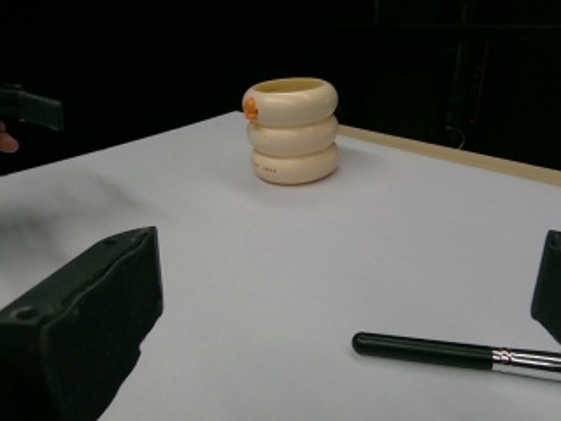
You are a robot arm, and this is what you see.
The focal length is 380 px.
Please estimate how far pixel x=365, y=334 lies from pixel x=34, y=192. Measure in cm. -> 44.6 centimeters
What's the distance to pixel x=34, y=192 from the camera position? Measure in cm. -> 48.1 centimeters
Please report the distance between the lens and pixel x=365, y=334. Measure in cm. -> 21.5 centimeters
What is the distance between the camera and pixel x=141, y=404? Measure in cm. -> 20.4 centimeters
